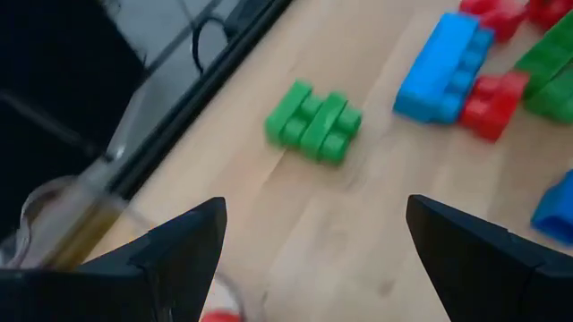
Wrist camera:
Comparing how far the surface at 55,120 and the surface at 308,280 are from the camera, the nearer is the surface at 308,280.
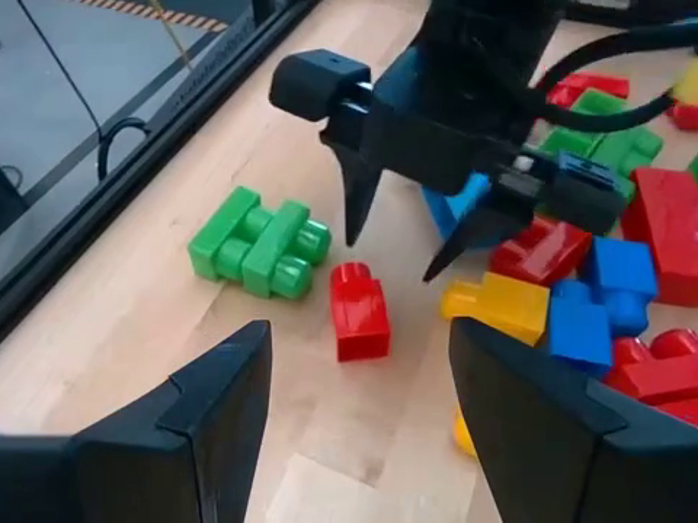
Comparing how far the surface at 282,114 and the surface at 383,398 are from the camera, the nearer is the surface at 383,398.
